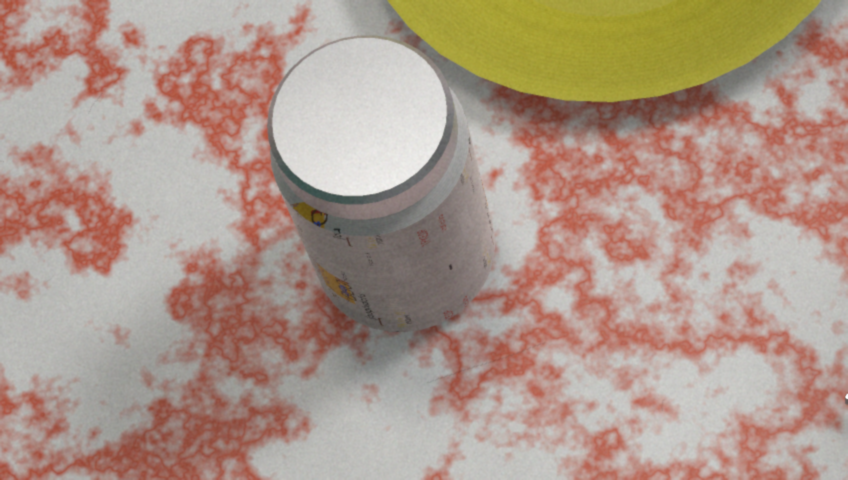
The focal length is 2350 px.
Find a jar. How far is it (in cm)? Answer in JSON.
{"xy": [382, 182], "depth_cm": 70.7}
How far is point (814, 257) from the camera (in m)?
0.795
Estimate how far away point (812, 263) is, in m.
0.794
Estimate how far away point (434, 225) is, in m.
0.732
